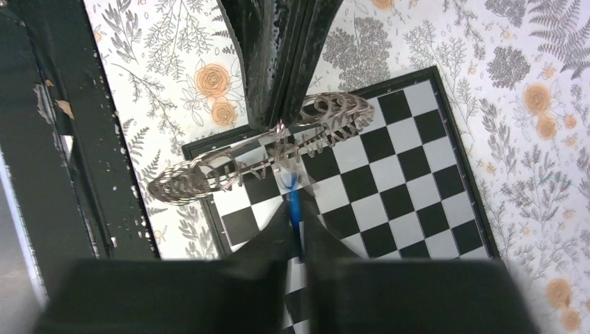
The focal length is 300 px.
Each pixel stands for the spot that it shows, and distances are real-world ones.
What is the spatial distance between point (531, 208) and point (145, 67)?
521mm

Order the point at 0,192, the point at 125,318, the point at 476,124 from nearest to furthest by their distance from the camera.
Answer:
the point at 125,318 < the point at 0,192 < the point at 476,124

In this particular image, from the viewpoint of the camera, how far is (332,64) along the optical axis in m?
0.372

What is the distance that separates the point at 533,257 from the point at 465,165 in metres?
0.166

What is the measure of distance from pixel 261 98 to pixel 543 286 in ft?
1.582

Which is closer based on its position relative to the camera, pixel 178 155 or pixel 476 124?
pixel 178 155

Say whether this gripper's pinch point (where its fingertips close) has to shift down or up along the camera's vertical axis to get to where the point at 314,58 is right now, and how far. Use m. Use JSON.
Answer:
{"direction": "up", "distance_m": 0.056}

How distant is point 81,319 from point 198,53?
1.212 feet

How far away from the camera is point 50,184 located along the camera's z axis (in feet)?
1.072

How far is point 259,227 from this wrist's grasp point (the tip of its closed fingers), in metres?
0.195

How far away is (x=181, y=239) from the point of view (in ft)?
1.128

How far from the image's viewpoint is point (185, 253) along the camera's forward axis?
0.344 metres

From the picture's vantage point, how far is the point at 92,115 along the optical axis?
0.337 meters

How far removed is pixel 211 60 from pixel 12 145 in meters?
0.235

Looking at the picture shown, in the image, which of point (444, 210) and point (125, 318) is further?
point (444, 210)

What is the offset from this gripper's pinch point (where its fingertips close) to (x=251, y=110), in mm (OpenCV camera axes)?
(-16, -41, -37)

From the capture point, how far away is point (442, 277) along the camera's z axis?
3.3cm

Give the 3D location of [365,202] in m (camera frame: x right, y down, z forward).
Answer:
(0.079, 0.038, 0.349)

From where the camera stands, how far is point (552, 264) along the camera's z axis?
0.399m

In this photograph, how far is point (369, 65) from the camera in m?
0.377

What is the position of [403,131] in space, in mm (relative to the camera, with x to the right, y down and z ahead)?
(125, -47, 358)

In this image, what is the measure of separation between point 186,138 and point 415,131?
27.0 cm

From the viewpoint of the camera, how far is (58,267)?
0.326 m

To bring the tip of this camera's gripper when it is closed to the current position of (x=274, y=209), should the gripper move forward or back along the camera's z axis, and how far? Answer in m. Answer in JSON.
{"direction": "forward", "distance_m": 0.188}

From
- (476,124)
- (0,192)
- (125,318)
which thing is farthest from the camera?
(476,124)

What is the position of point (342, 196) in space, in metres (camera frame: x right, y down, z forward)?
(0.051, 0.030, 0.346)
